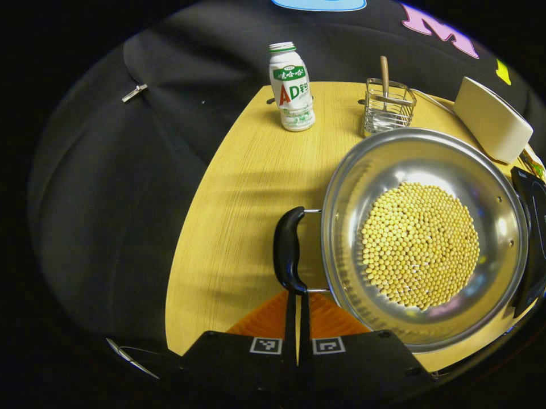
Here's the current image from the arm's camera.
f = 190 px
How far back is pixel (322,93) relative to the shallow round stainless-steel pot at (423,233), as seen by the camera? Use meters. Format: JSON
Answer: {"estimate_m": 0.221}
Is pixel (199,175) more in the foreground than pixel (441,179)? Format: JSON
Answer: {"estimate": false}
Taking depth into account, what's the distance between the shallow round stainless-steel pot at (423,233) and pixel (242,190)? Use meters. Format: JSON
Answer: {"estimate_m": 0.254}
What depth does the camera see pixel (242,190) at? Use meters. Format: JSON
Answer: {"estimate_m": 0.265}
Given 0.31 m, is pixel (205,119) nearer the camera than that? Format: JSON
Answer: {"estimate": false}
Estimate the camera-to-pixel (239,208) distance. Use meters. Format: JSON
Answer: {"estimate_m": 0.248}
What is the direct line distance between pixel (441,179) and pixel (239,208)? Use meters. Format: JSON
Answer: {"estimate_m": 0.294}
